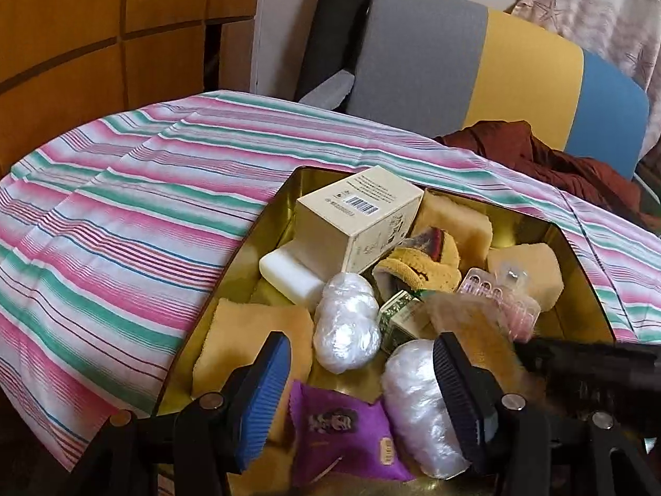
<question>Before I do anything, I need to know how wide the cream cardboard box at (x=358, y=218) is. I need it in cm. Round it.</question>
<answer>7 centimetres</answer>
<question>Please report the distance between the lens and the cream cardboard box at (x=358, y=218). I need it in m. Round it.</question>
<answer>0.21 metres</answer>
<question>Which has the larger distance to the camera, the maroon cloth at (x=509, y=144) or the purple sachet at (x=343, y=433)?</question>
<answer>the maroon cloth</answer>
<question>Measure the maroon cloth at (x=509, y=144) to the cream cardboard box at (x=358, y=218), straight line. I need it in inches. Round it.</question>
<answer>21 inches</answer>
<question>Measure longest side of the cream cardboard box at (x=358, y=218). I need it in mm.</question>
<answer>109 millimetres</answer>
